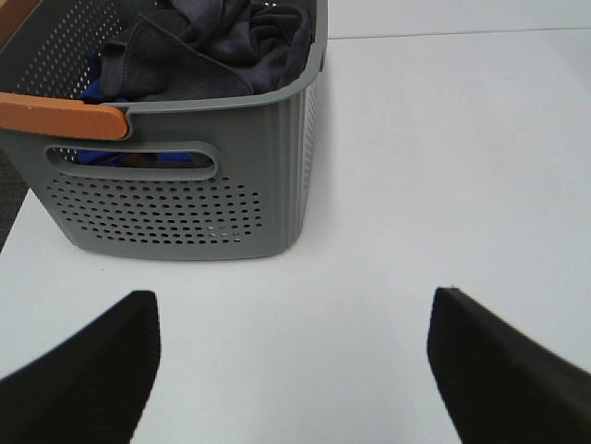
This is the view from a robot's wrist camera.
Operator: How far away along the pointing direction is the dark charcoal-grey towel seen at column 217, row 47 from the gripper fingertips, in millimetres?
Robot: Close to 431 millimetres.
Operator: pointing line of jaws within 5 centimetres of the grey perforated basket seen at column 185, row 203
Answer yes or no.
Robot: no
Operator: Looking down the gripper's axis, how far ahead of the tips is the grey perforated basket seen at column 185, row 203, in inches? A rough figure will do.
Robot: That'd be 9 inches.
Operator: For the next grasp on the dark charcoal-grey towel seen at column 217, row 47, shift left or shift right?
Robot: From what I can see, left.
